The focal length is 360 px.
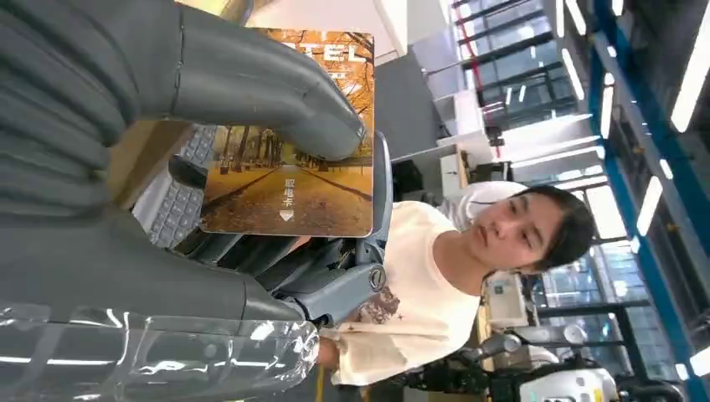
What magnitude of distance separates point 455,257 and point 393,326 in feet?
0.651

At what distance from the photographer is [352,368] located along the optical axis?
2.569 feet

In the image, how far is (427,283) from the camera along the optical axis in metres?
0.792

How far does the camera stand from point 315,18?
0.657 meters

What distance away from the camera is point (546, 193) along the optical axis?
2.252 feet

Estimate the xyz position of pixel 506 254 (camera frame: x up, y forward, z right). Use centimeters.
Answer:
(-9.8, 69.6, 29.2)

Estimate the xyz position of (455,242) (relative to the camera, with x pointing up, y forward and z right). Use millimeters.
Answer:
(-84, 778, 216)

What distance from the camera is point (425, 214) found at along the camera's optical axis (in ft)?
2.846

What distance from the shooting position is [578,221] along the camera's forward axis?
2.129ft

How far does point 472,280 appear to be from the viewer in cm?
76.5

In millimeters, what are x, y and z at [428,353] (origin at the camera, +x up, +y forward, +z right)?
(-314, 758, 153)

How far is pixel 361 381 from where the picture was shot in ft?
2.568

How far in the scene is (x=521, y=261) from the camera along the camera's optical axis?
2.267ft

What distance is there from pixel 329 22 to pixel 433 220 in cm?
48.0
